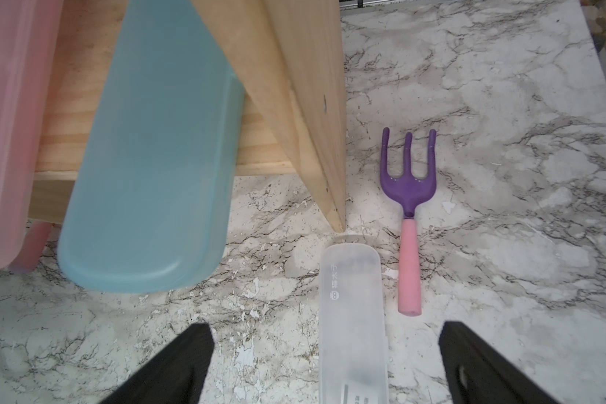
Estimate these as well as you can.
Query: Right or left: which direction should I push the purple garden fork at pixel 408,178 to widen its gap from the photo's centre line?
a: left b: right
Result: b: right
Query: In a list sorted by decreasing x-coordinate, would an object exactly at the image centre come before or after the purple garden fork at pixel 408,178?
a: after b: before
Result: a: after
